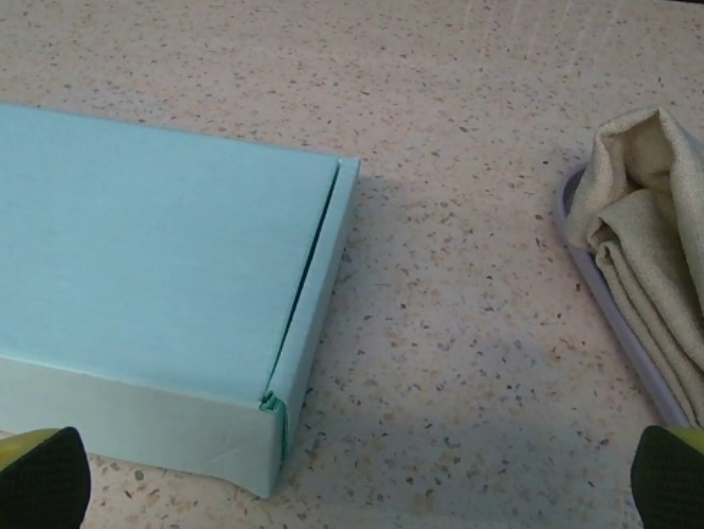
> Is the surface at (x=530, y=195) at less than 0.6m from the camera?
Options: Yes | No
Yes
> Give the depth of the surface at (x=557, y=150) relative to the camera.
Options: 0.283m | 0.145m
0.283m
